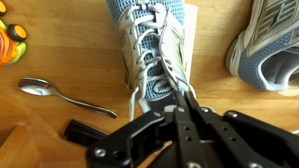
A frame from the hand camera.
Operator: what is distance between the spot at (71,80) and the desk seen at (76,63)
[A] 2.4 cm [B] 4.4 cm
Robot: [B] 4.4 cm
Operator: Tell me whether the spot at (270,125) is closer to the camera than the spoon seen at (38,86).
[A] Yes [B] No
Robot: [A] Yes
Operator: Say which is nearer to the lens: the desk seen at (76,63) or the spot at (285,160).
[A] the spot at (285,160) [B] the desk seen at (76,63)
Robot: [A] the spot at (285,160)
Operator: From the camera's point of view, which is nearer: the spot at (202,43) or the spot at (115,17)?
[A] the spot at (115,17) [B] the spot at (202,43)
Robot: [A] the spot at (115,17)
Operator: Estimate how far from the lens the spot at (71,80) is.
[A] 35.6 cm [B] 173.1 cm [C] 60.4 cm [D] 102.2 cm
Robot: [A] 35.6 cm
